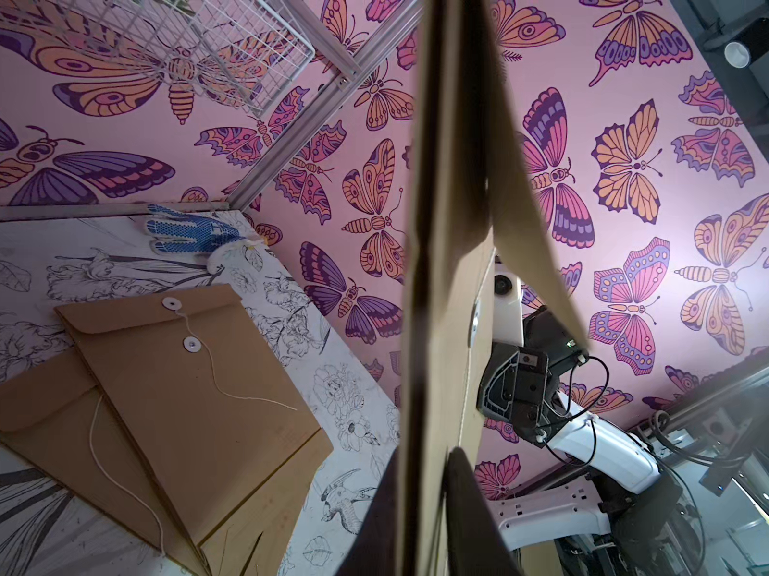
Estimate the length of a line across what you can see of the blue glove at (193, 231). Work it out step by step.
Physical span ≈ 7.1 cm
Edge pixels: (188, 253), (197, 215)
Apparent span = √((197 - 188)² + (253 - 215)²) = 39 px
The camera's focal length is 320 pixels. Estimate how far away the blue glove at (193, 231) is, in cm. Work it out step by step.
Distance = focal length × physical span / apparent span = 320 × 7.1 / 39 = 58.3 cm
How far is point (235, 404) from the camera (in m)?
0.48
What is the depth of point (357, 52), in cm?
66.0
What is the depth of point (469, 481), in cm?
7.5
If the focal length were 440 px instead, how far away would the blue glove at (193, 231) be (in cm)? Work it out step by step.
Distance = focal length × physical span / apparent span = 440 × 7.1 / 39 = 80.1 cm
